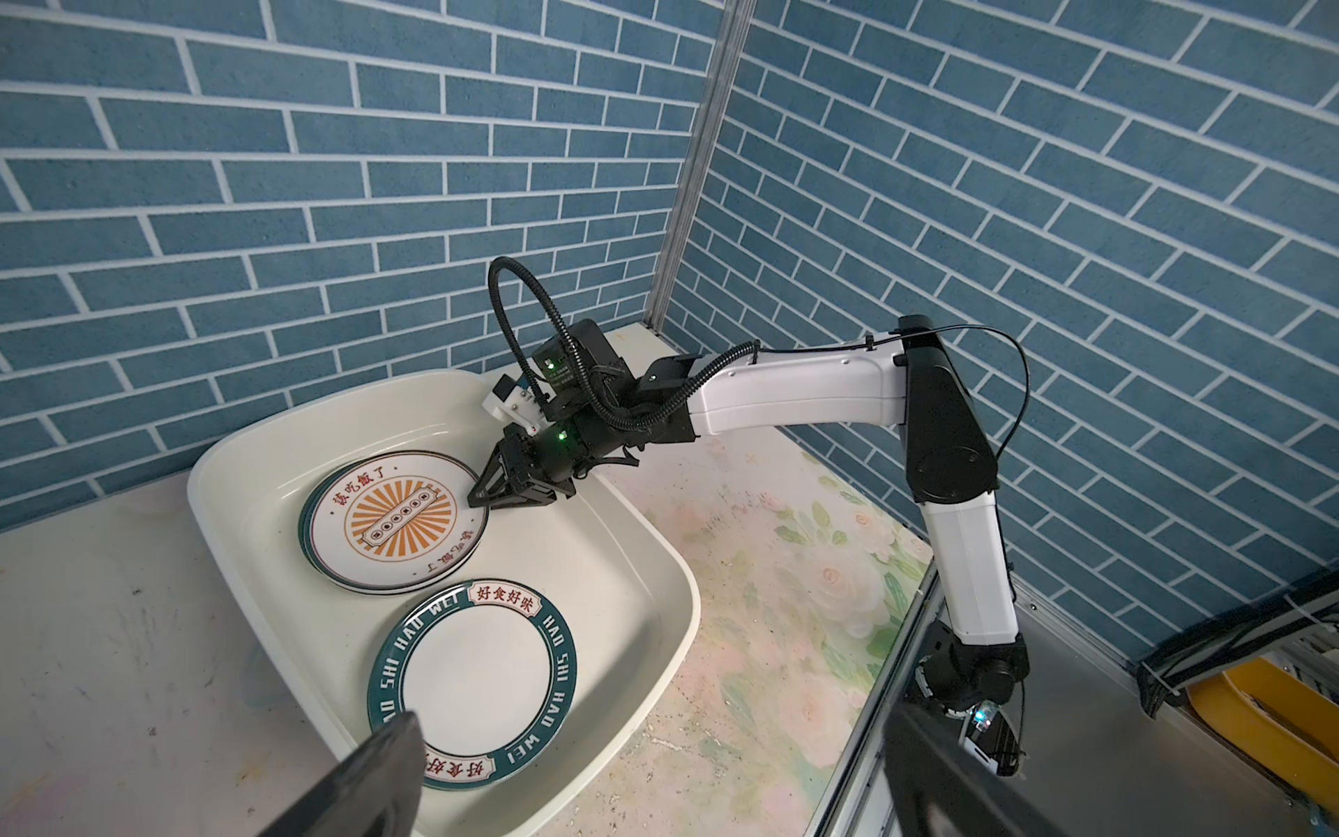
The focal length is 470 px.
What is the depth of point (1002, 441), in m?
0.717
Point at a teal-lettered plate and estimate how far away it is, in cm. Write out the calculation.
Position in the image: (476, 660)
Endpoints: (410, 612), (542, 749)
Apparent size = √((542 - 410)² + (749 - 612)²) = 190 px
True size ≈ 17.6 cm
Depth = focal length × true size / apparent size = 470 × 17.6 / 190 = 43.5 cm
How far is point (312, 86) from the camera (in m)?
0.432
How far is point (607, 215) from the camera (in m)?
0.796
